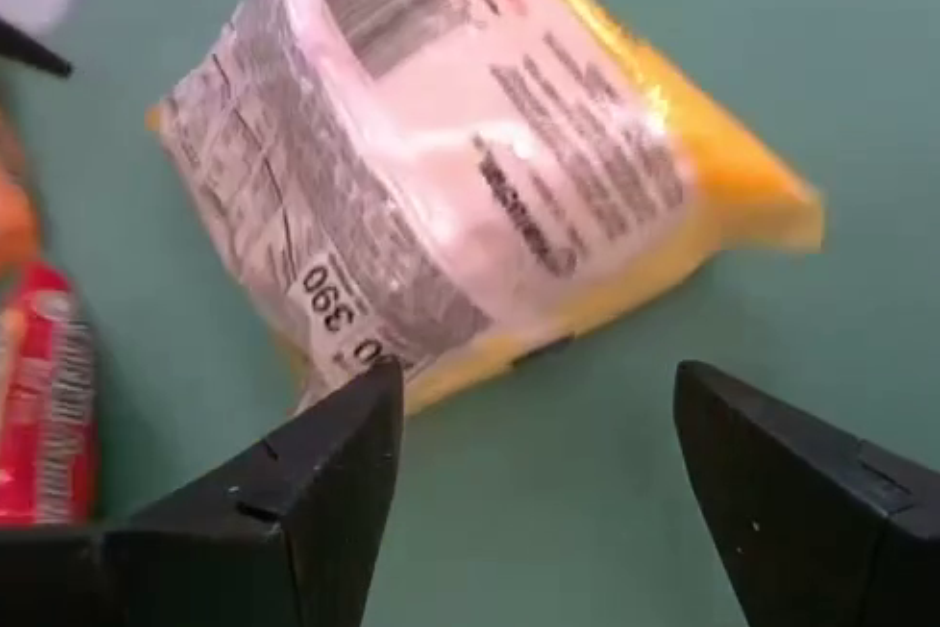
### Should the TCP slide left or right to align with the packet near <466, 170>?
My answer: left.

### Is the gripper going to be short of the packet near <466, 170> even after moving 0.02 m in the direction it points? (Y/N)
N

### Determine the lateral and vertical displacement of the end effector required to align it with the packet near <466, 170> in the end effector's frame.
Go 0.015 m left and 0.038 m up.

